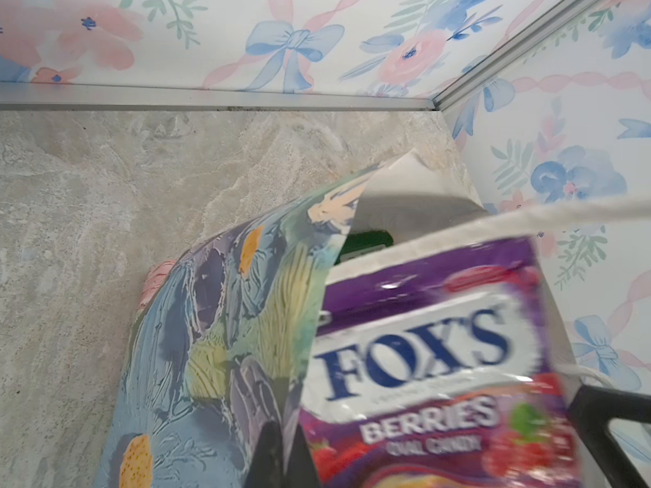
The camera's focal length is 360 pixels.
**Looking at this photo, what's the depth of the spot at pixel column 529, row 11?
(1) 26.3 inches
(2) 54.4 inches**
1

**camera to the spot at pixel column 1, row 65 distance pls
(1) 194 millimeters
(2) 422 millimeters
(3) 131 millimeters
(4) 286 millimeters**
4

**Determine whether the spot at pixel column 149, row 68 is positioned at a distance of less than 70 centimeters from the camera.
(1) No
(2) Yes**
2

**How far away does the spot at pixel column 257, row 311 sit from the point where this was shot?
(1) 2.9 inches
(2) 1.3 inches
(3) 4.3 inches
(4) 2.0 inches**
3

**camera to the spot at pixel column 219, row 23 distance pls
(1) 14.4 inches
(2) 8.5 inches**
1

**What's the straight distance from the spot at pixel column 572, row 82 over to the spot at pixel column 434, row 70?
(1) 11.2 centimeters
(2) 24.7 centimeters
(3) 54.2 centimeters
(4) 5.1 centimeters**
2

